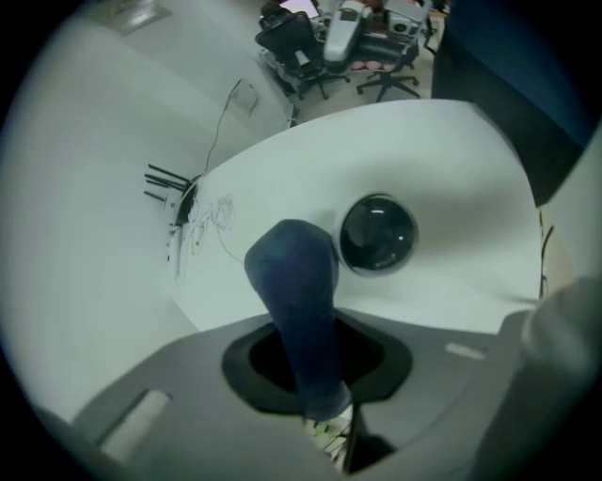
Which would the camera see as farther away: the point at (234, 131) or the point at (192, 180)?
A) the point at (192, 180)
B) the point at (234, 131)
B)
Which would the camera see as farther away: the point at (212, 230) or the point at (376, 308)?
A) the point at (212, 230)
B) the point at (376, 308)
A)
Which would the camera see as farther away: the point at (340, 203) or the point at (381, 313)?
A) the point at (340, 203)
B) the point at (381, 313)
A)
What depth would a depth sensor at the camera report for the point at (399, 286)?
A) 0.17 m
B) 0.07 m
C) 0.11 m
A)
